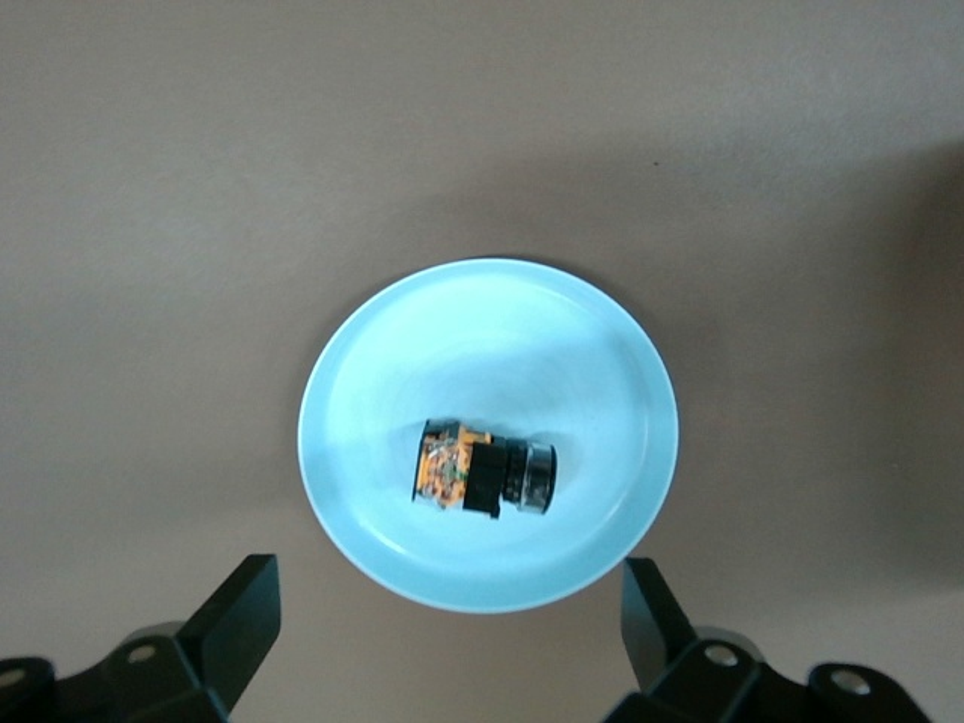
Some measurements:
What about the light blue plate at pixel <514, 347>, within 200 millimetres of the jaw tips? Yes.
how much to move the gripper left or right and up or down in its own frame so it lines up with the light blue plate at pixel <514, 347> Right: 24 millimetres, then up: 61 millimetres.
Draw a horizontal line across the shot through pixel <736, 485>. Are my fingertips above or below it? Below.
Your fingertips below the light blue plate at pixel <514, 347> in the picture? Yes.
